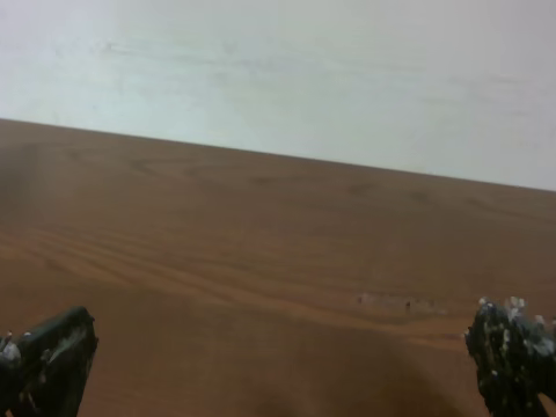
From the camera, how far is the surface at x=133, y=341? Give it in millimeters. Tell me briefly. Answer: The surface at x=133, y=341 sits 297mm from the camera.
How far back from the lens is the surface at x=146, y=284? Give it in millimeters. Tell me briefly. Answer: The surface at x=146, y=284 appears at a camera distance of 353mm.
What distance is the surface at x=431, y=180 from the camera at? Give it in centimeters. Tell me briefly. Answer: The surface at x=431, y=180 has a depth from the camera of 56.9cm.
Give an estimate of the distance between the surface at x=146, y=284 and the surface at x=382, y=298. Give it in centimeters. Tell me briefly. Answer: The estimated distance from the surface at x=382, y=298 to the surface at x=146, y=284 is 22.2cm.
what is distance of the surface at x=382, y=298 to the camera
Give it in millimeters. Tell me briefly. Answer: The surface at x=382, y=298 appears at a camera distance of 350mm.
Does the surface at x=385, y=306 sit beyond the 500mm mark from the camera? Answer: no
